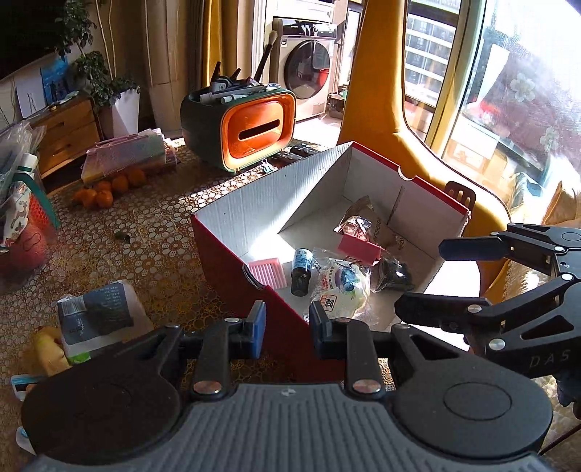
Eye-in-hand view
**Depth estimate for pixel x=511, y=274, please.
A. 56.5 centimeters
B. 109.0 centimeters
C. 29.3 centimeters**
A. 56.5 centimeters

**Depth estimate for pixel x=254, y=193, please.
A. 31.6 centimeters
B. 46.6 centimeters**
A. 31.6 centimeters

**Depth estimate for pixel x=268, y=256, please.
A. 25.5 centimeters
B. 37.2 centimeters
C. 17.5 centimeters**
B. 37.2 centimeters

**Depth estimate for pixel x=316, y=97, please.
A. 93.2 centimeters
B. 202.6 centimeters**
B. 202.6 centimeters

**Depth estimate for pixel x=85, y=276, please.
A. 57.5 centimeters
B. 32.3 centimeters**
B. 32.3 centimeters

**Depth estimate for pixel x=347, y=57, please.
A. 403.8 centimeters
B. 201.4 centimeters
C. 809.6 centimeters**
B. 201.4 centimeters

